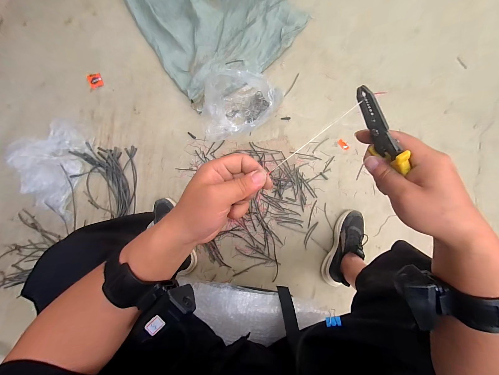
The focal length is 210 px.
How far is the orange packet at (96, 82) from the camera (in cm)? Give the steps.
Opposite edges: (91, 74), (96, 88)
Real size ≈ 6.2 cm
Size in the image = √((96 − 91)² + (88 − 74)²) = 15 px
Depth = focal length × real size / size in the image = 210 × 6.2 / 15 = 86.8 cm
